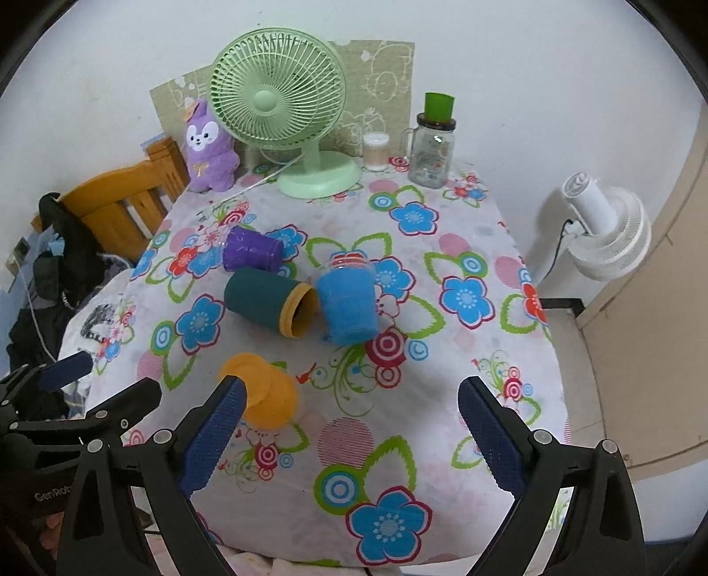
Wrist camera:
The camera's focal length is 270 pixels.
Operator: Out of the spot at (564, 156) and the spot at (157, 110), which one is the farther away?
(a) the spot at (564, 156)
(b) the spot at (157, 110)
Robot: (a)
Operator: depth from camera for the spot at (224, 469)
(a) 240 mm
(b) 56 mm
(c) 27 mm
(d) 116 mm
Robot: (a)
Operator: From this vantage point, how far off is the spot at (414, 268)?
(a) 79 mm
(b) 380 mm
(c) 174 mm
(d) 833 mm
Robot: (b)
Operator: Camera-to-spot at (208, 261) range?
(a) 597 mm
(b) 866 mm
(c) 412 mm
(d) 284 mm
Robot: (c)
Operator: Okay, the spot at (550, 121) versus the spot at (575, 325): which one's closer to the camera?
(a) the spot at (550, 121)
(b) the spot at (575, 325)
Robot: (a)
